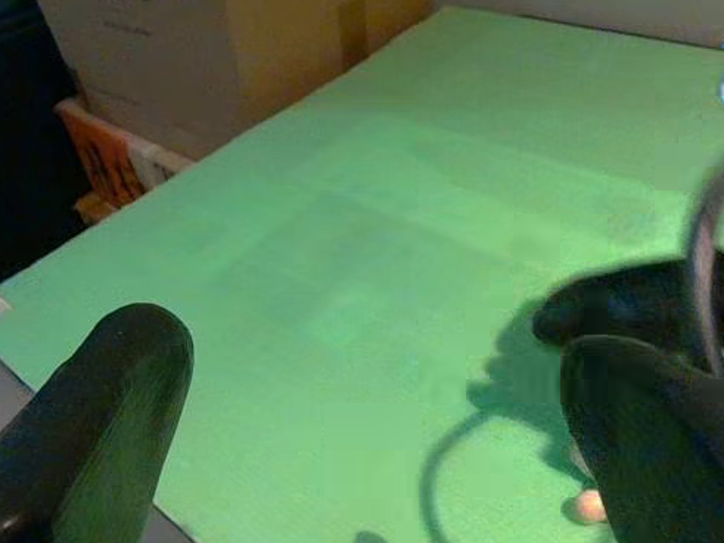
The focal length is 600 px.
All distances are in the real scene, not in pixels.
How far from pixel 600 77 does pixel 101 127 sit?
1.887ft

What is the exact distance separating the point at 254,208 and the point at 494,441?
24.0 centimetres

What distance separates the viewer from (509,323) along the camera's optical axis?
0.326 metres

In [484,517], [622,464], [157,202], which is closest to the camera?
[622,464]

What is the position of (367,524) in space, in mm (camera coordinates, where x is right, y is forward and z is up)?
(3, 247, -106)

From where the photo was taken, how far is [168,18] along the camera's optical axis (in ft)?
1.782

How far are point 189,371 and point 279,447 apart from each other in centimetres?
19.3

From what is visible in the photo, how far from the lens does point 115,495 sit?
70 millimetres

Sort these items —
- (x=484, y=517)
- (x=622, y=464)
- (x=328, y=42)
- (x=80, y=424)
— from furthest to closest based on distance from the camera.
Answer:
(x=328, y=42) > (x=484, y=517) > (x=622, y=464) > (x=80, y=424)

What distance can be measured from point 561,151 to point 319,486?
1.038 feet

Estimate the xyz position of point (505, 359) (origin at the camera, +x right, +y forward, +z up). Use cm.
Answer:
(7.3, 30.8, -4.5)

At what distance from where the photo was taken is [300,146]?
49.0 cm

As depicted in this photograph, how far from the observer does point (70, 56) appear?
70.9 cm

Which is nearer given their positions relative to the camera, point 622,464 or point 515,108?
point 622,464

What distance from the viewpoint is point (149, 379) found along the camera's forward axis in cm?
7.9

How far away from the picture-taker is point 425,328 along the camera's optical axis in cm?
32.8

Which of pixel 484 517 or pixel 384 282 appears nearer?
pixel 484 517

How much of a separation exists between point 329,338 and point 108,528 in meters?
0.260

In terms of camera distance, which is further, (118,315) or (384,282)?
(384,282)

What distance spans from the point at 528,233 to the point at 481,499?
7.36 inches

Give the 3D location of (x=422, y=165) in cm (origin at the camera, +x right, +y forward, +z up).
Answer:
(4.5, 45.4, 7.9)

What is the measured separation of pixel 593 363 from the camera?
0.307 feet

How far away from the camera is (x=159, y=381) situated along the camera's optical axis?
83 millimetres
